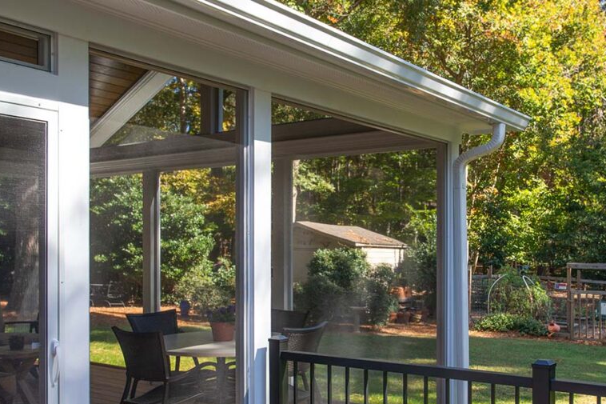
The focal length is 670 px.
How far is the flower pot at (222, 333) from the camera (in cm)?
315.5
